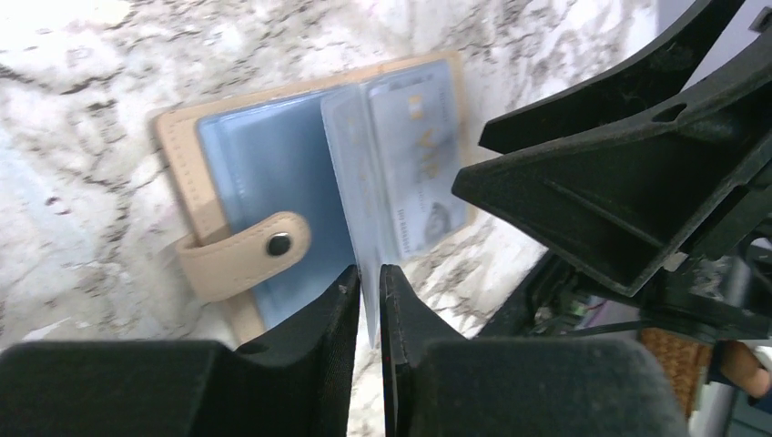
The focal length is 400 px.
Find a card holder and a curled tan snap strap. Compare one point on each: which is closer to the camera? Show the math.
Card holder: at (314, 164), depth ≈ 16.8 cm
Curled tan snap strap: at (226, 266), depth ≈ 13.1 cm
Depths: 13.1 < 16.8
Closer: curled tan snap strap
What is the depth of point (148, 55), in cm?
12.2
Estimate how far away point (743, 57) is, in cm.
11.6
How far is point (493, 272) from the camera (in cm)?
29.9
